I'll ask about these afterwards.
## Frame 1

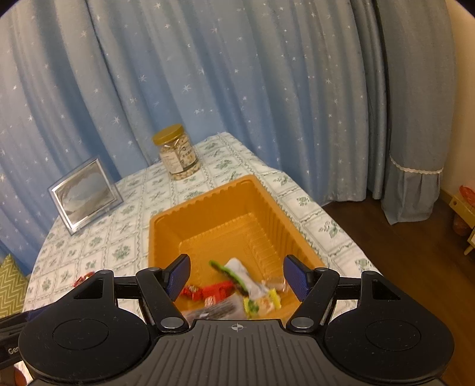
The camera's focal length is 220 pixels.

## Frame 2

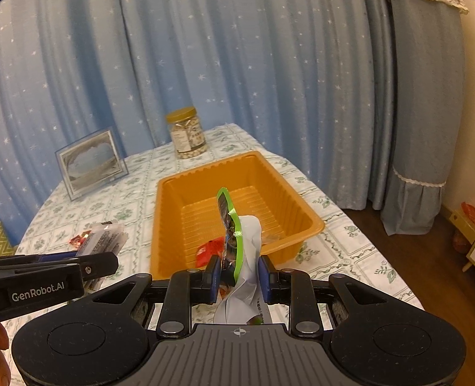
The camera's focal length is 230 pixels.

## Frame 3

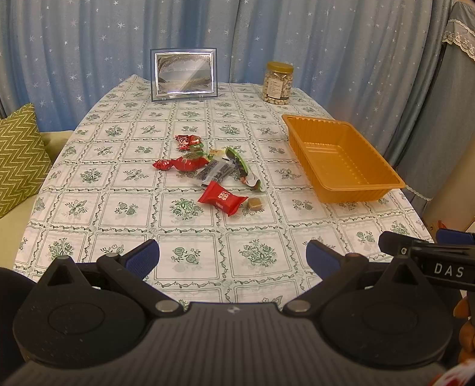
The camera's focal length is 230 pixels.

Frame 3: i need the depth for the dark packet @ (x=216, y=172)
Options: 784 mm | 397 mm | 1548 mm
397 mm
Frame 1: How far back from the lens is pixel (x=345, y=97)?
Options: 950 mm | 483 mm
950 mm
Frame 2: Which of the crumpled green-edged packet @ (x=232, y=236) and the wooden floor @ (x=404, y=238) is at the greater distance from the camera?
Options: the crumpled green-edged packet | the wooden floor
the wooden floor
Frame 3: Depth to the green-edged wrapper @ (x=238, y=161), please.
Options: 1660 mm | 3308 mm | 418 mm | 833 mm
418 mm
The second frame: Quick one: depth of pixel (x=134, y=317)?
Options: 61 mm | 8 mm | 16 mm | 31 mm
61 mm
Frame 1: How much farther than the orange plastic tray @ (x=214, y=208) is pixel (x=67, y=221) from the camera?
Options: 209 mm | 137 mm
137 mm
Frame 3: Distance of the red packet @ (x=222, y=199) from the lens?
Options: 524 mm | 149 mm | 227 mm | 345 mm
345 mm
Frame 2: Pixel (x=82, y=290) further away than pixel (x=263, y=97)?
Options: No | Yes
No
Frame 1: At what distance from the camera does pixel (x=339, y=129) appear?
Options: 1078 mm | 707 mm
1078 mm
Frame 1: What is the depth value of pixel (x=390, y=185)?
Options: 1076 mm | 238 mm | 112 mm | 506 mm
1076 mm
